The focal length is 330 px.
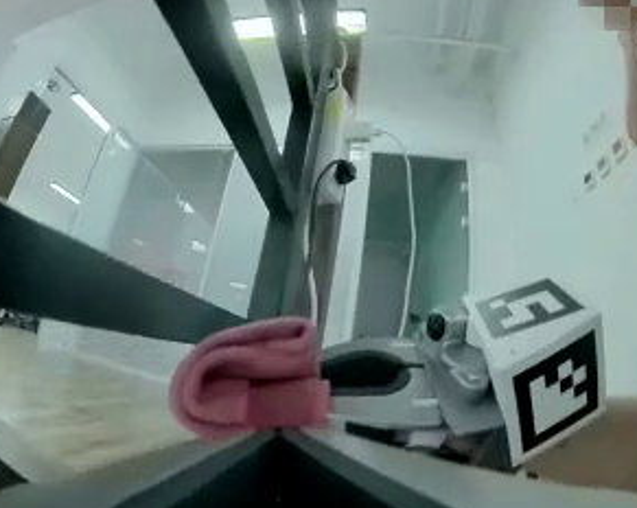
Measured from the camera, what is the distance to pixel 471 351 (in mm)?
183

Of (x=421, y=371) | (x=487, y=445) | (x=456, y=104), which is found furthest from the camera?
(x=456, y=104)

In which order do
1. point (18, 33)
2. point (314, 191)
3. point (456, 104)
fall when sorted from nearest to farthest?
point (314, 191)
point (18, 33)
point (456, 104)

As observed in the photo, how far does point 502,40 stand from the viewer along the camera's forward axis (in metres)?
2.409

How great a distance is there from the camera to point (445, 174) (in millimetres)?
2802

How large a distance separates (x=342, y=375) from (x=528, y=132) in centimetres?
253.8

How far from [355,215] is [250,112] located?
93.74 inches

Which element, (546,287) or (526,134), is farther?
(526,134)

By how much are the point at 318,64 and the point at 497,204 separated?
2.455 meters

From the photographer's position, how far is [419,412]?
16.6 centimetres

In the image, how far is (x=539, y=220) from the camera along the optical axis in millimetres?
1905

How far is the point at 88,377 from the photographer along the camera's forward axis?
5.354ft

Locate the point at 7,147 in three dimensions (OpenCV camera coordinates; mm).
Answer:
(-1182, -437, 931)

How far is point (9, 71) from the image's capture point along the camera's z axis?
1.560 meters

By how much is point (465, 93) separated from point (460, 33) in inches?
21.24

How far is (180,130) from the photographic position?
306.9cm

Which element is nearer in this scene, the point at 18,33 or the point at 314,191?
the point at 314,191

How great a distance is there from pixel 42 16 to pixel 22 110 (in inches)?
42.91

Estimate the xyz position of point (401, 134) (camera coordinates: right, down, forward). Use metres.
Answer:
(0.732, -1.037, 2.803)

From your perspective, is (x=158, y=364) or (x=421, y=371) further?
(x=158, y=364)

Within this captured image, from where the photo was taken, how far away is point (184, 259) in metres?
2.640

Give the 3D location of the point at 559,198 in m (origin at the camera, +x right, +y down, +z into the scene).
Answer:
(1.368, -0.326, 1.692)

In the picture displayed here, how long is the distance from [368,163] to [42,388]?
8.717ft
